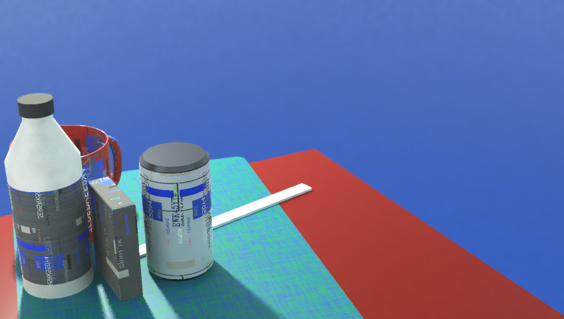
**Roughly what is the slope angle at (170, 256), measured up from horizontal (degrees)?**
Approximately 90 deg

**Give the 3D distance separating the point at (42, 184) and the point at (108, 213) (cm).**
Approximately 6.2cm

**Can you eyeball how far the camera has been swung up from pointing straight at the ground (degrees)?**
Approximately 66 deg

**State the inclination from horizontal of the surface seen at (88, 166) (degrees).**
Approximately 90 deg

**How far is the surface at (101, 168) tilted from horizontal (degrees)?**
Approximately 90 deg

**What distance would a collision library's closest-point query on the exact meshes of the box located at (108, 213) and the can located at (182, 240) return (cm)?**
Approximately 1.9cm

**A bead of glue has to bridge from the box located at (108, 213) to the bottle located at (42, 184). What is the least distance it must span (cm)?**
Approximately 0.5cm

